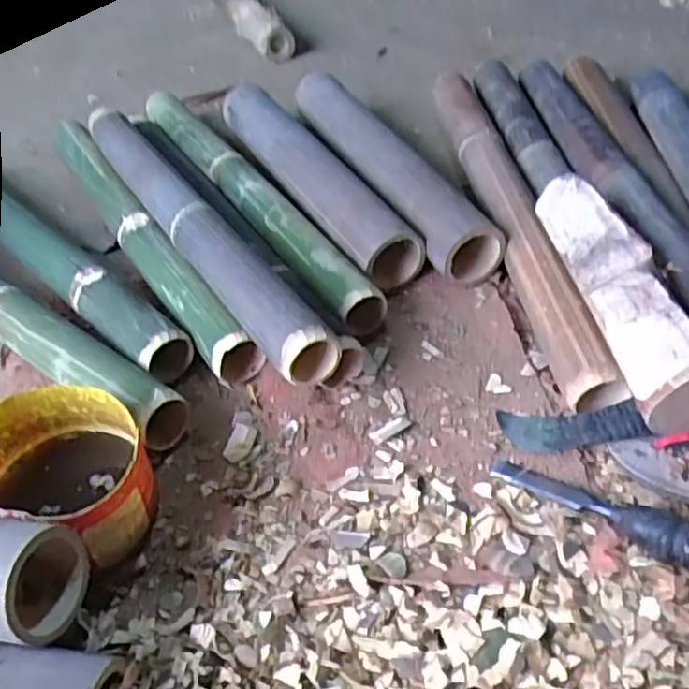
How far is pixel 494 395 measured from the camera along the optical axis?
0.655 meters

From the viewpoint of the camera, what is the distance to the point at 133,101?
1.410m

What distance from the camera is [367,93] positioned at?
1185 mm

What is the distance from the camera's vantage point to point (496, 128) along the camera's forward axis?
0.910 metres

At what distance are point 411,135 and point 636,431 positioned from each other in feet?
2.118

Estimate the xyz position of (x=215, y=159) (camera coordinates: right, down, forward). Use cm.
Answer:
(-18.0, -25.9, 94.6)

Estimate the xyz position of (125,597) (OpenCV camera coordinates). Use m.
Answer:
(-0.179, 0.207, 0.553)

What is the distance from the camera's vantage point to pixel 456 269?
0.732 m

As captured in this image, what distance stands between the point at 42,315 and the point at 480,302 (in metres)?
0.472

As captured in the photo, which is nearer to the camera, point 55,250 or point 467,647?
point 467,647

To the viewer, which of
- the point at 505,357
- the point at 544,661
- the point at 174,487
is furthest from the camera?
the point at 505,357

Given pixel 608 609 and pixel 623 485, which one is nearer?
pixel 608 609

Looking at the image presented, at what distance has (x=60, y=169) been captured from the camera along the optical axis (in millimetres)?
1088

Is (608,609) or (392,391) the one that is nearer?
(608,609)

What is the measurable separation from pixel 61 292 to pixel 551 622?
0.628 meters

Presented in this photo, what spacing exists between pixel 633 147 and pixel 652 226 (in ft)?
0.773

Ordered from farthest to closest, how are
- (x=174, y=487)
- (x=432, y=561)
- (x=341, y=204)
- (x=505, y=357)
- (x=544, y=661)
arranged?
(x=341, y=204) > (x=505, y=357) > (x=174, y=487) > (x=432, y=561) > (x=544, y=661)

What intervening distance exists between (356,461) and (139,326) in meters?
0.264

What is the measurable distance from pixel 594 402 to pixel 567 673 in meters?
0.229

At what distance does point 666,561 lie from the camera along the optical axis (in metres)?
0.517

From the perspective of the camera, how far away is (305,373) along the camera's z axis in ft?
1.948

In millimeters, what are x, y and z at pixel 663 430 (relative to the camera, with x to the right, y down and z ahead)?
(254, 68, 540)

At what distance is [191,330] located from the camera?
0.704 meters
